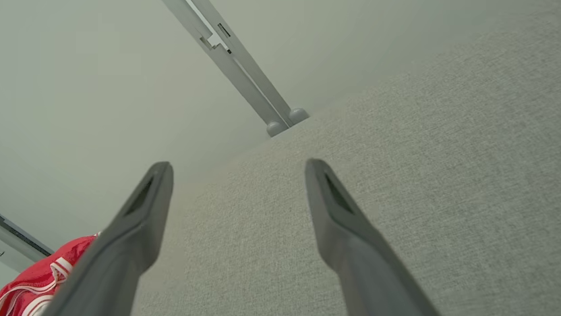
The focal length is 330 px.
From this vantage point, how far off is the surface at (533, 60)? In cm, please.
It's roughly 29.9cm from the lens.
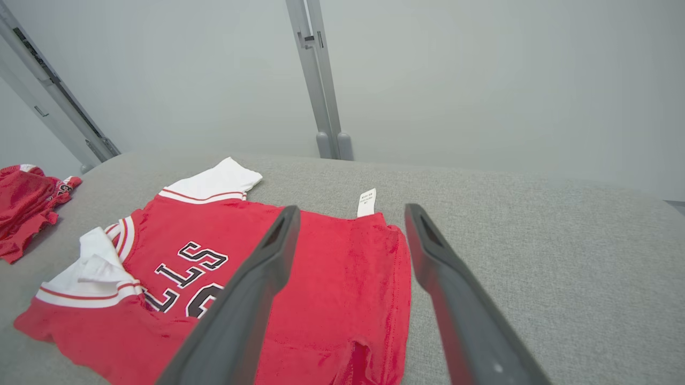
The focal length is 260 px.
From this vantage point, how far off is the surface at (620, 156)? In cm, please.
It's roughly 58.8cm from the lens.
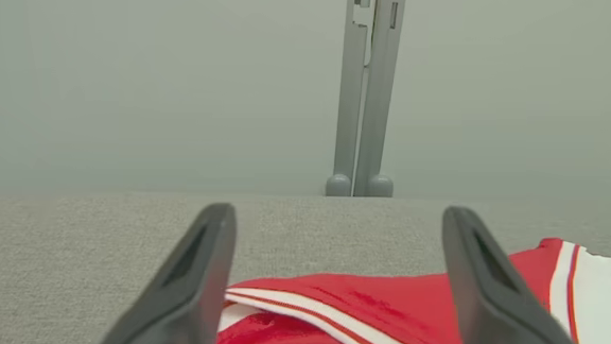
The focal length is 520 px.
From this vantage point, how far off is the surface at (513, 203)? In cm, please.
It's roughly 49.0cm from the lens.
